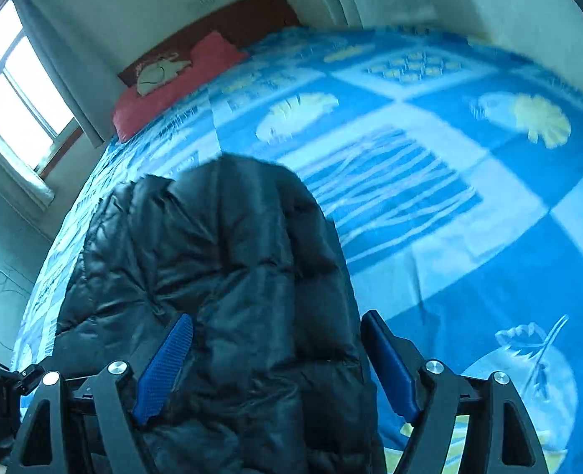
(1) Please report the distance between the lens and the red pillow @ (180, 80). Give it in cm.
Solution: It's 102.8 cm away.
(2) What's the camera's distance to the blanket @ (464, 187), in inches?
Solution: Close to 6.6 in.
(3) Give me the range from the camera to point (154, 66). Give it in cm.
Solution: It's roughly 100.8 cm from the lens.
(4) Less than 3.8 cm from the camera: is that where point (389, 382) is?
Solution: no
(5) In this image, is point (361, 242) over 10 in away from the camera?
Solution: no
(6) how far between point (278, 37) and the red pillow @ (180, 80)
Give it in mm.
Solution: ~593 mm
